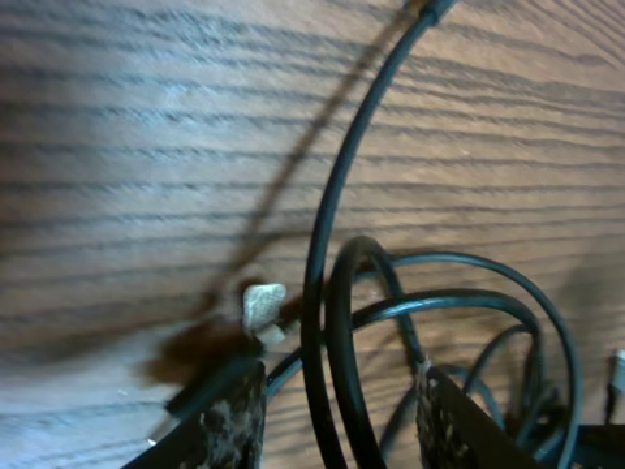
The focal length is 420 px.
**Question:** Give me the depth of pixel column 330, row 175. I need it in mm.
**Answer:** about 118 mm

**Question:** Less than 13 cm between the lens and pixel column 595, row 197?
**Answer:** no

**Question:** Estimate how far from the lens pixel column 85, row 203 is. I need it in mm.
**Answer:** about 93 mm

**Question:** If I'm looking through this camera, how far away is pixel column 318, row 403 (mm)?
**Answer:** about 93 mm

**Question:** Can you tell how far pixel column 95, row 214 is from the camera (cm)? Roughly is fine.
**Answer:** about 9 cm

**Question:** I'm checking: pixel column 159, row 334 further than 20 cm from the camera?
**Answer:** no

